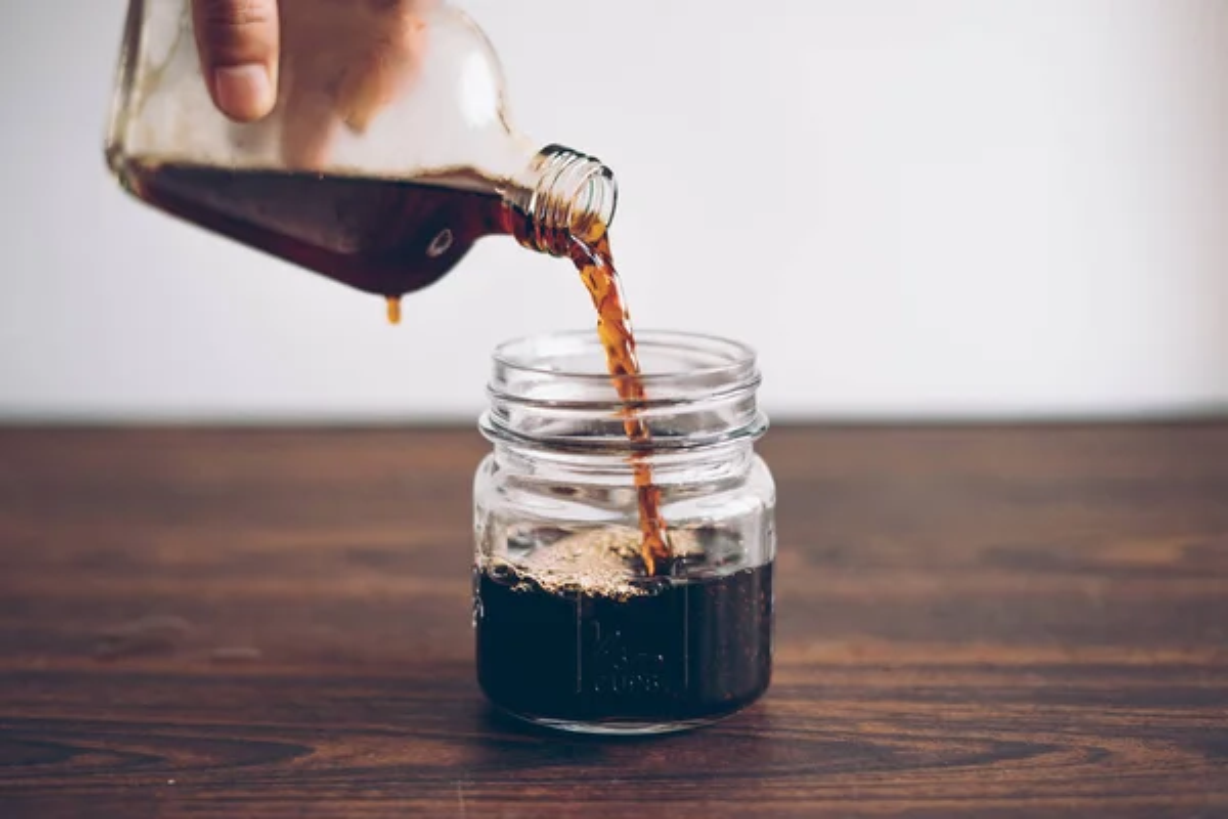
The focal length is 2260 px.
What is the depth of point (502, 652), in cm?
50.9
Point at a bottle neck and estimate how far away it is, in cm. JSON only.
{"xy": [561, 201], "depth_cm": 50.9}
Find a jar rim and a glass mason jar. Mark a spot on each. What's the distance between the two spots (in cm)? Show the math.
Jar rim: at (596, 406), depth ≈ 50.1 cm
Glass mason jar: at (592, 537), depth ≈ 51.3 cm
Offset across the image ≈ 3.0 cm
Depth offset = 51.3 - 50.1 = 1.2 cm
Distance = √(offset across the image² + depth offset²) = √(3.0² + 1.2²) = 3.2 cm
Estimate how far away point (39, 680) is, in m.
0.54
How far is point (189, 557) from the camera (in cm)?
64.6
